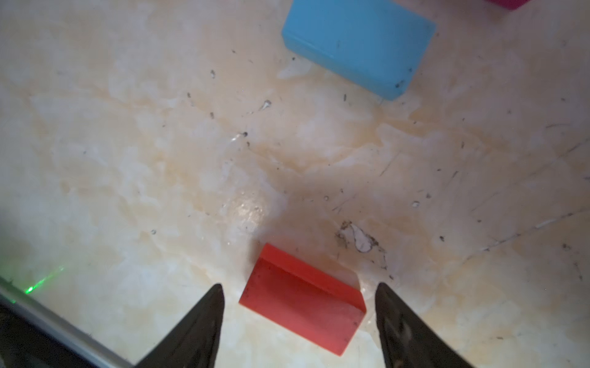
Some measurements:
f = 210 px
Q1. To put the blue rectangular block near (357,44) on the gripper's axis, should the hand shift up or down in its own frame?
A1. up

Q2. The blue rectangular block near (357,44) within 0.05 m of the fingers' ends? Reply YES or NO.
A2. NO

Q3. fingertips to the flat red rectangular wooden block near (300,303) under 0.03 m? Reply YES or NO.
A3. YES

